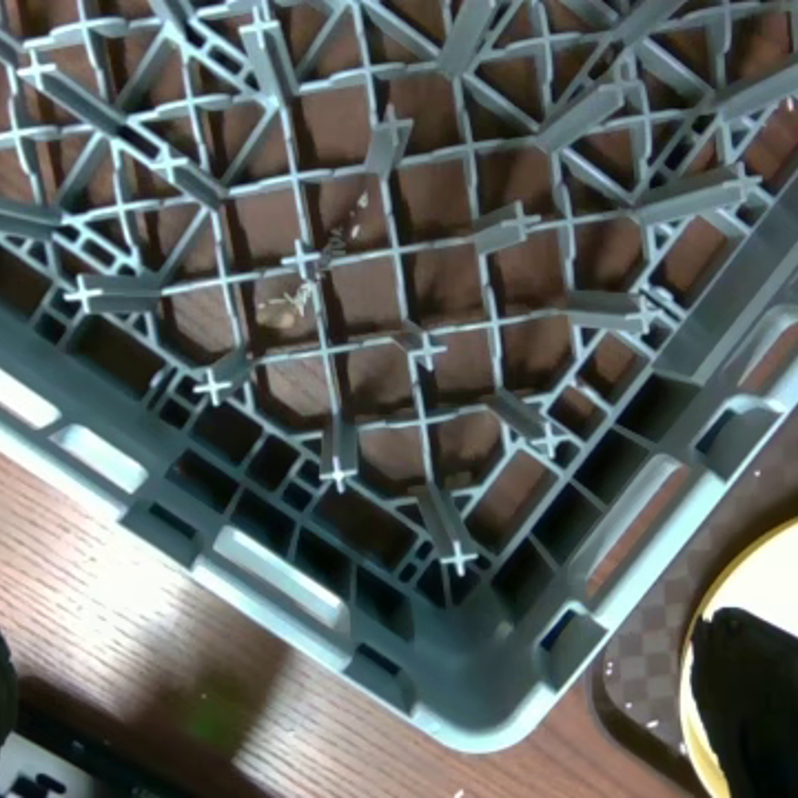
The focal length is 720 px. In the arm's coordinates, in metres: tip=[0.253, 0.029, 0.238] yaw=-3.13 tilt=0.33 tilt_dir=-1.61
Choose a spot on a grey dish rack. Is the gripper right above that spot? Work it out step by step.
Grey dish rack: at (457, 619)
Spot straight below the gripper: (332, 409)
Gap right in the image ≈ 0.057 m
Gap up in the image ≈ -0.096 m
Image right, in the arm's axes = (cos(yaw), sin(yaw)) = (cos(-3.13), sin(-3.13)) = (-1.000, -0.012)
Image up, in the arm's axes = (-sin(yaw), cos(yaw)) = (0.012, -1.000)
Move = gap right · image right + gap up · image up = 0.057 · (-1.000, -0.012) + (-0.096) · (0.012, -1.000) = (-0.058, 0.095) m
Goal = tip + move = (0.253, 0.029) + (-0.058, 0.095) = (0.195, 0.124) m
Length of the move = √((-0.058)² + 0.095²) = 0.111 m
Lined up (within 0.02 m)? 0.111 ≥ 0.02, so no
